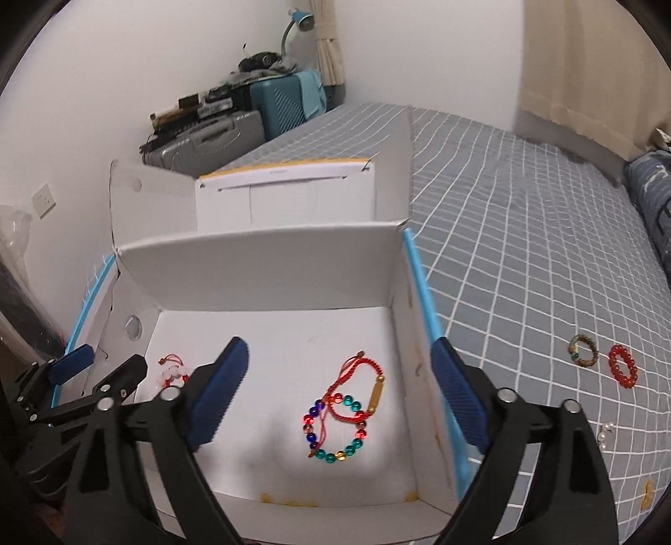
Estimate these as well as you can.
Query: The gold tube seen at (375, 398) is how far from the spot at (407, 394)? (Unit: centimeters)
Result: 3.1
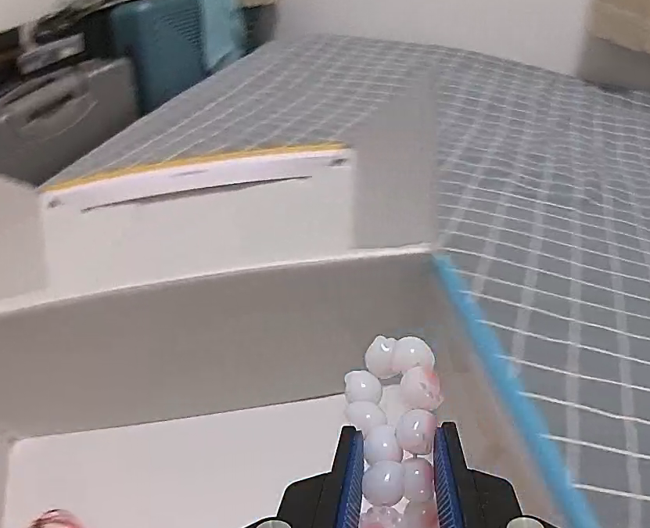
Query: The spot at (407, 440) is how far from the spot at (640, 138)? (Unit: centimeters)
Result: 98.9
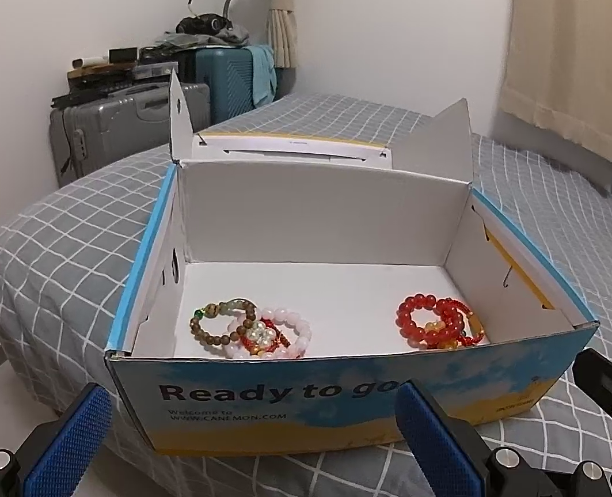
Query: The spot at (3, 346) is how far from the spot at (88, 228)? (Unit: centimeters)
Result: 23.1
